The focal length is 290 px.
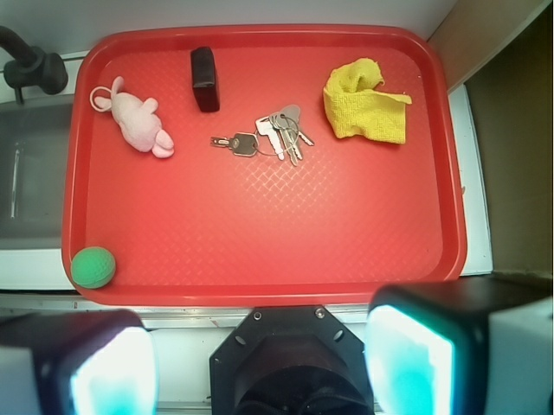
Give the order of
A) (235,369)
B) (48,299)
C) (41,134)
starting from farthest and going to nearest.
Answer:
1. (41,134)
2. (48,299)
3. (235,369)

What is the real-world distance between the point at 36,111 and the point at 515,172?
53.3 centimetres

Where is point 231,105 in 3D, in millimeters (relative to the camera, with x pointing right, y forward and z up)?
(-34, 303, 113)

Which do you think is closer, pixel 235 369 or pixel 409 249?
pixel 235 369

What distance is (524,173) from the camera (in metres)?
0.25

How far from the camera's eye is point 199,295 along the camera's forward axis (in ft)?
0.89

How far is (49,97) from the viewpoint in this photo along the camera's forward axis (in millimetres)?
319

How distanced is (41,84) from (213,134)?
21.0cm

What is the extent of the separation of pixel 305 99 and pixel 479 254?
0.25 meters

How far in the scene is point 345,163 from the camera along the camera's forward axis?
296 millimetres

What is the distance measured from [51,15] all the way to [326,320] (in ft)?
1.36

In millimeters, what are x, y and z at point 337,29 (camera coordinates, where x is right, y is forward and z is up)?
(82, 304, 201)

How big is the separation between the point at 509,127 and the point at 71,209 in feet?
1.46

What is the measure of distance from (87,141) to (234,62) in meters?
0.18

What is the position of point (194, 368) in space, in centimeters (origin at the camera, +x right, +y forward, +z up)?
(-6.8, 27.4, -15.4)

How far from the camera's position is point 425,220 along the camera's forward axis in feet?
0.95

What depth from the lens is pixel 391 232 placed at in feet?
0.95

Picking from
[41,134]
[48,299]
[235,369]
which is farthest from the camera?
[41,134]

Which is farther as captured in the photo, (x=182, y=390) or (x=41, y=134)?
(x=41, y=134)

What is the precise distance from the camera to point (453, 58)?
11.23 inches

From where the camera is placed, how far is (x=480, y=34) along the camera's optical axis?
9.45 inches

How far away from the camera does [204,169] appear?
0.964 ft

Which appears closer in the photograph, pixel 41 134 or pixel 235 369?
pixel 235 369
